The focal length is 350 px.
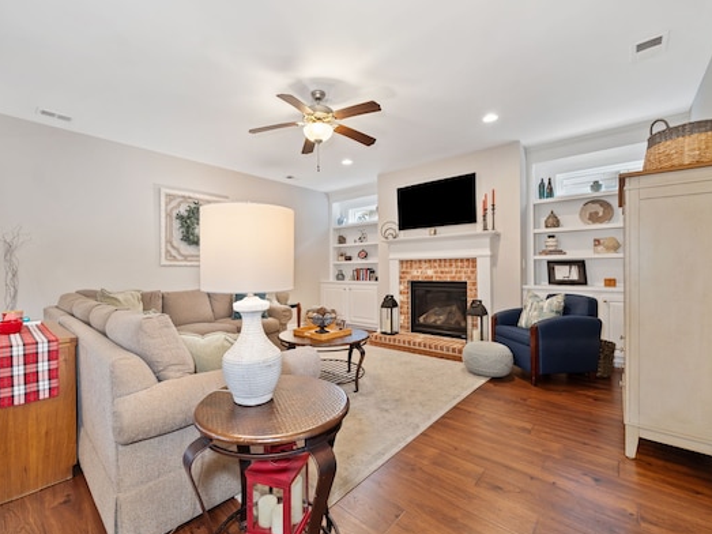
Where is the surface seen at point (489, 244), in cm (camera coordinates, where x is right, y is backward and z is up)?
(167, -453, 29)

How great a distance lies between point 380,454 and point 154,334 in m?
1.41

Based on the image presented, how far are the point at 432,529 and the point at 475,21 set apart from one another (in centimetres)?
270

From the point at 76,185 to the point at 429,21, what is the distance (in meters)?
3.80

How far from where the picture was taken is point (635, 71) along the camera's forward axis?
284 centimetres

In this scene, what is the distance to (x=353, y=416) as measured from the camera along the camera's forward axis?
252 cm

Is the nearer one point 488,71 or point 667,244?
point 667,244

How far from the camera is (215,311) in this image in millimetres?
4367

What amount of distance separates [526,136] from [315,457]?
4270 millimetres

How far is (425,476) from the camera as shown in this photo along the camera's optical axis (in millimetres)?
1848

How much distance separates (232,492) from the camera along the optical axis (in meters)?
1.60

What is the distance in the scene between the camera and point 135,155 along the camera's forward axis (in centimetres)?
404

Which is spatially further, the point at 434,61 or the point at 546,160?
the point at 546,160

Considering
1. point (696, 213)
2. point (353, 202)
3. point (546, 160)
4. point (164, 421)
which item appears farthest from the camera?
point (353, 202)

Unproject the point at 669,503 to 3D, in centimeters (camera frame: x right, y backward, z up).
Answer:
(143, -169, -109)

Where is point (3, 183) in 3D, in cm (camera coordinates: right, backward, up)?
(-337, -309, 80)

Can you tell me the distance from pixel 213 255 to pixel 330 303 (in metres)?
5.35

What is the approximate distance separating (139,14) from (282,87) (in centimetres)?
109

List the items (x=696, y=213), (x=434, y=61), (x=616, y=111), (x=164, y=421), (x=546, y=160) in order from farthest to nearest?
(x=546, y=160) > (x=616, y=111) > (x=434, y=61) > (x=696, y=213) > (x=164, y=421)

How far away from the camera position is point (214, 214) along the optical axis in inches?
47.2

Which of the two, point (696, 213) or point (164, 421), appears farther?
point (696, 213)

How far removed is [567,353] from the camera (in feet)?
10.6

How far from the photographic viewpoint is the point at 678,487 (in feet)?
5.96
